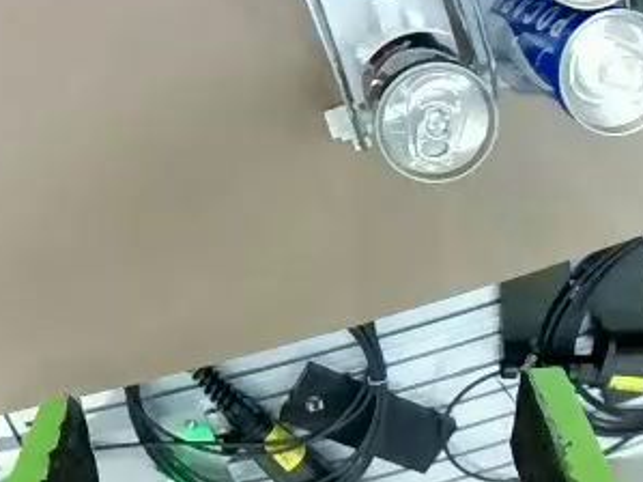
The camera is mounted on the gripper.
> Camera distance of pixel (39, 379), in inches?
About 20.2 in from the camera.
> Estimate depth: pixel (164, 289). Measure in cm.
Pixel (164, 289) sits about 48.7 cm away.
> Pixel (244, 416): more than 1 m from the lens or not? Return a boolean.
False
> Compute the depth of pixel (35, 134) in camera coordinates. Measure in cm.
About 44.5 cm.
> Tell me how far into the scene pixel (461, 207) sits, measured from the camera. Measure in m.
It's 0.470 m away.
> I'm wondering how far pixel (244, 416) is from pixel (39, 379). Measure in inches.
That's roughly 8.5 in.
